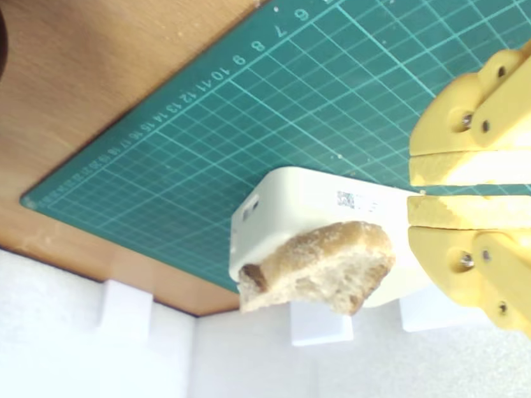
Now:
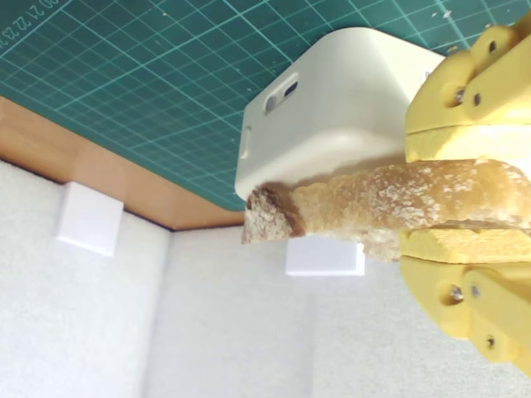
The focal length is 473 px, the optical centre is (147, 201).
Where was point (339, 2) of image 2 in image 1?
[272, 155]
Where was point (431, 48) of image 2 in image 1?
[339, 174]
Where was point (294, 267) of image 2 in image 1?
[298, 338]
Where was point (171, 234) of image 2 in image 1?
[196, 319]
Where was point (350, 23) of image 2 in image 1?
[283, 164]
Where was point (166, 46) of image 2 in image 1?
[171, 183]
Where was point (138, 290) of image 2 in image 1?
[171, 371]
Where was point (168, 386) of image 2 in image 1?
out of view
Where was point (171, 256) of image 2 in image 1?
[197, 338]
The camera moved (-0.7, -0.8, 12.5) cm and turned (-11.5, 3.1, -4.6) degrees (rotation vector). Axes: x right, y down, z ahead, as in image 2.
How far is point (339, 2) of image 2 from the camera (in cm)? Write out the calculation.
In image 1: (272, 155)
Lens distortion: small
Corrected for the turn = (272, 155) rotated by (11.5, -3.1, 4.6) degrees = (256, 67)
Parallax in x = 256 − 339 = -83 px
Pixels from centre = 256 − 147 = 109 px
Depth = (focal length × move right − pixels from centre × move ahead) / parallax = (473 × (-0.7) − 109 × 12.5) / (-83) = (-331.1 − 1362.5) / (-83) = -1693.6 / (-83) = 20.4 cm
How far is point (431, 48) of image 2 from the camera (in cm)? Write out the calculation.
In image 1: (339, 174)
Lens distortion: small
Corrected for the turn = (339, 174) rotated by (11.5, -3.1, 4.6) degrees = (320, 93)
Parallax in x = 320 − 431 = -111 px
Pixels from centre = 320 − 147 = 173 px
Depth = (focal length × move right − pixels from centre × move ahead) / parallax = (473 × (-0.7) − 173 × 12.5) / (-111) = (-331.1 − 2162.5) / (-111) = -2493.6 / (-111) = 22.5 cm
